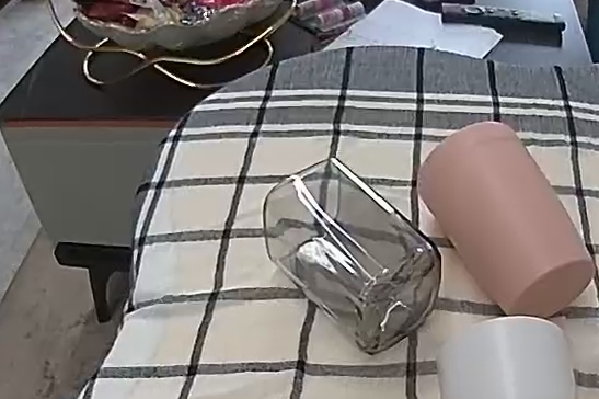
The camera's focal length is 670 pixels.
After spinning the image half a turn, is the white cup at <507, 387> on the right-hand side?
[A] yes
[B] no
[B]
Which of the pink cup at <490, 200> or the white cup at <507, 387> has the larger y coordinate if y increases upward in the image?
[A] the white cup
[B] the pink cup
[B]
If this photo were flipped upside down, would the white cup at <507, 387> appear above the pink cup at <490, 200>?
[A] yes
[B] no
[A]
